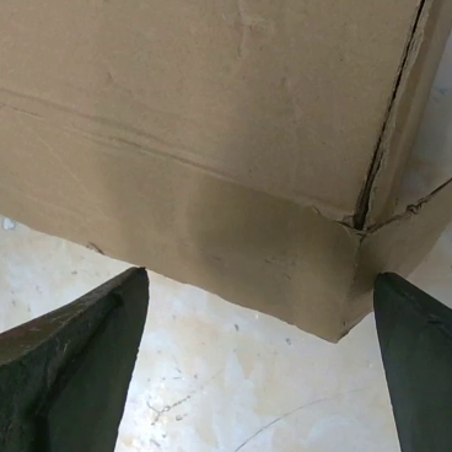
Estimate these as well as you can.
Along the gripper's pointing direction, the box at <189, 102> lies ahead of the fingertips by 0.032 metres.
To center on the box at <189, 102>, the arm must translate left.
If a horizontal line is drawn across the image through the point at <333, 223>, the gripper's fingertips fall below it.
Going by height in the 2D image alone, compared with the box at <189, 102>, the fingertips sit lower.
